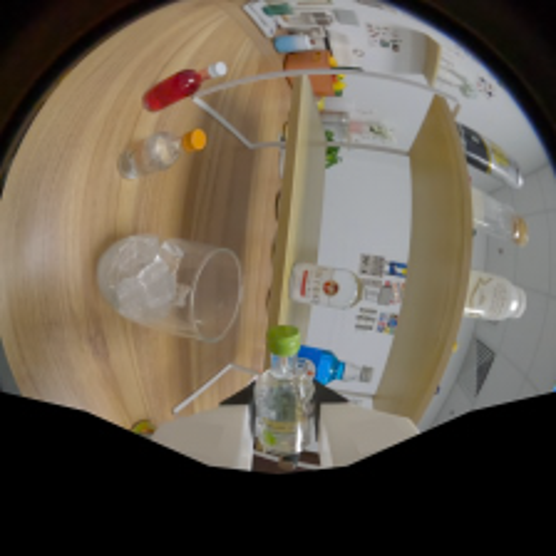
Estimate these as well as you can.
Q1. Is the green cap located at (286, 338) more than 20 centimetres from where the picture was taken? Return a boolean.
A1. false

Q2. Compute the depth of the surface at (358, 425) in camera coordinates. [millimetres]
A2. approx. 72 millimetres

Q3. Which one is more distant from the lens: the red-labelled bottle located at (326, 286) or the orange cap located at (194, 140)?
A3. the red-labelled bottle

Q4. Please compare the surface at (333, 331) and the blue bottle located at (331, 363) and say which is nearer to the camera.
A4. the blue bottle located at (331, 363)

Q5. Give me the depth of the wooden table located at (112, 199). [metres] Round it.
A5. approx. 0.15 metres

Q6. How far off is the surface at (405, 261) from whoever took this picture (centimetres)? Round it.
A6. approx. 175 centimetres

